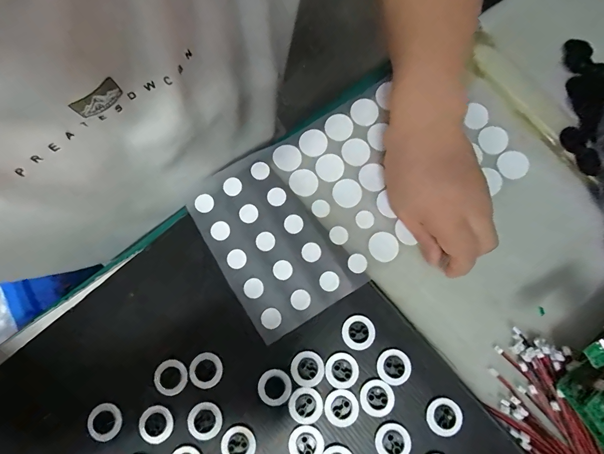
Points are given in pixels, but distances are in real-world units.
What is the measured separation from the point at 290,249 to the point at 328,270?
0.131ft

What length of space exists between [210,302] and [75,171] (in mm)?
154

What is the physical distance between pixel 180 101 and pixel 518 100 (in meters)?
0.32

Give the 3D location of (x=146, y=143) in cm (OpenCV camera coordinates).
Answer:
(-13.9, -7.4, 27.1)

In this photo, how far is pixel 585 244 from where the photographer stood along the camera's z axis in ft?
0.96

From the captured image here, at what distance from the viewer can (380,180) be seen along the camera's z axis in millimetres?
296

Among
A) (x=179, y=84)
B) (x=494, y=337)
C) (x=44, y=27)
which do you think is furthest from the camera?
(x=494, y=337)

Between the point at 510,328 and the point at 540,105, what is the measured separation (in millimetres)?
218

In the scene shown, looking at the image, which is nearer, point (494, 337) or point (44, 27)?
point (44, 27)

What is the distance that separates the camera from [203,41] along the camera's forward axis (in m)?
0.24

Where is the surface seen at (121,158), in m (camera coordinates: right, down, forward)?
(-0.158, -0.059, 0.267)

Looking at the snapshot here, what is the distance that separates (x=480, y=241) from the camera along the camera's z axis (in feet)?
0.80

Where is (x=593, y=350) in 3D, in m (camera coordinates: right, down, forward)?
(0.200, 0.085, 0.209)

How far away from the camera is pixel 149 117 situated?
253 mm

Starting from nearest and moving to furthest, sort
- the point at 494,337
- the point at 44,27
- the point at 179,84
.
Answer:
the point at 44,27 → the point at 179,84 → the point at 494,337

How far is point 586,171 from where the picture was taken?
302 mm

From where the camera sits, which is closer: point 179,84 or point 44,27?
point 44,27

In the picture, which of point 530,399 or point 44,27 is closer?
point 44,27

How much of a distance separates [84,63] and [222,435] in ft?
0.96

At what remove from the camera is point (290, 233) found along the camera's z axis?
0.28 m

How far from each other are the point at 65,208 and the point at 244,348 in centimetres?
19.2

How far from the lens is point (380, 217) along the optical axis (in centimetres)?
29.3

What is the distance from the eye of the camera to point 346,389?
259 mm
